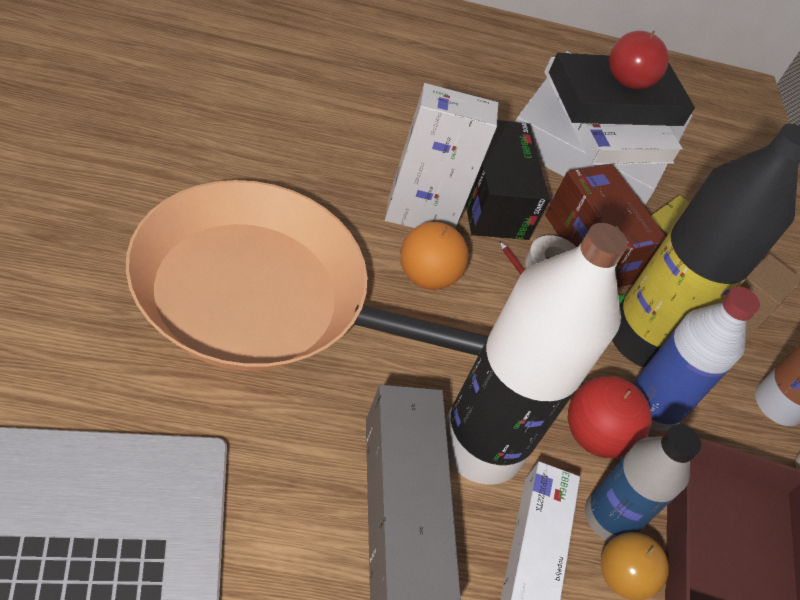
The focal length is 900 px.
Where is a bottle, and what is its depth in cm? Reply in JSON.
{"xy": [642, 483], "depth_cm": 78.3}
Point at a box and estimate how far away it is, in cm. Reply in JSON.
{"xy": [508, 186], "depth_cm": 102.9}
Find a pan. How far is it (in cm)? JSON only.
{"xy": [258, 278], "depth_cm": 95.3}
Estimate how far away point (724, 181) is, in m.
0.84
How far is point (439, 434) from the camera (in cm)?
81.3
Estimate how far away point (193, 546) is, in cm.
75.6
